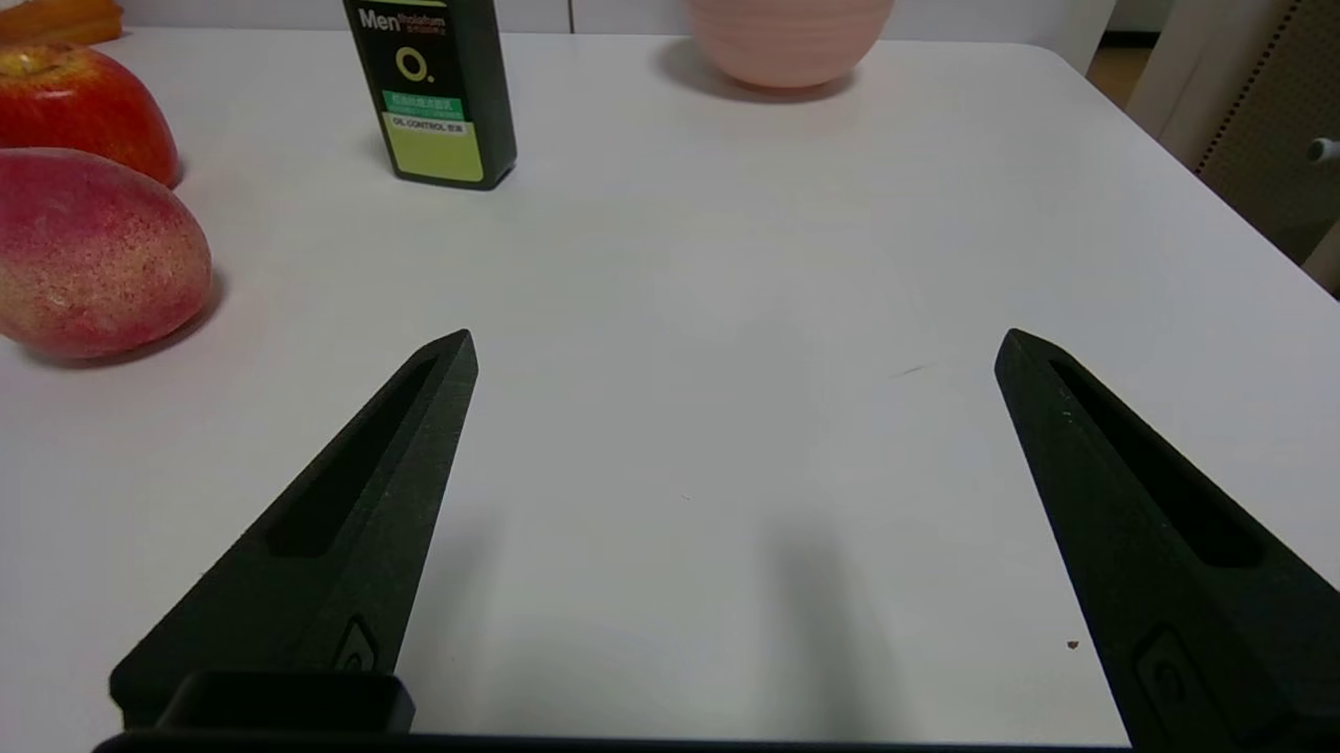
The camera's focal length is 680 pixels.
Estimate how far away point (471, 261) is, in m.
0.318
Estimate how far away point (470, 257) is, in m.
0.320
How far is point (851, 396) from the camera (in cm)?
25.4
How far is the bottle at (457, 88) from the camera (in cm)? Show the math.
Real size ≈ 6.9 cm
Edge pixels: (373, 102), (506, 80)
Size in pixels = √((506 - 373)² + (102 - 80)²) = 135 px
Depth = focal length × real size / size in pixels = 680 × 6.9 / 135 = 34.8 cm
